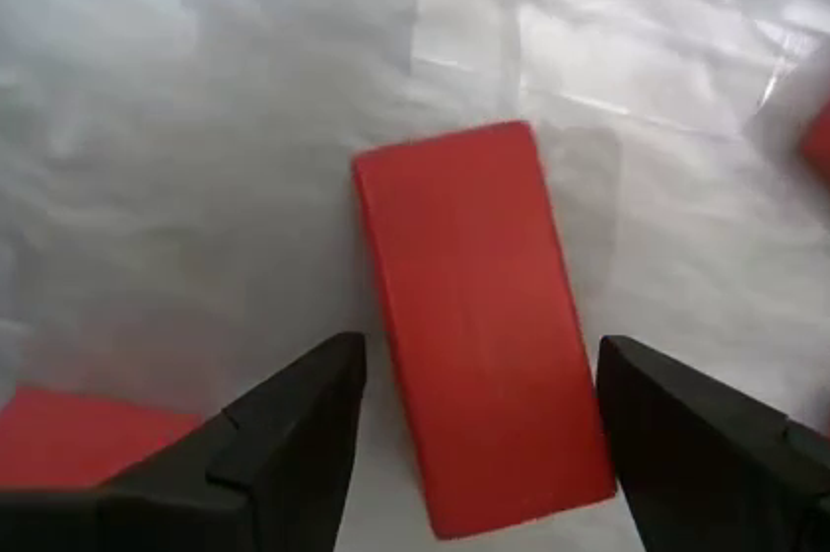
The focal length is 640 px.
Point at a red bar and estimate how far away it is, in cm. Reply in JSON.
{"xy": [482, 322], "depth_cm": 9.4}
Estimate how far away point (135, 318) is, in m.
0.10
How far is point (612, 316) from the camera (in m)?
0.11
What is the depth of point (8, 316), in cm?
9.9
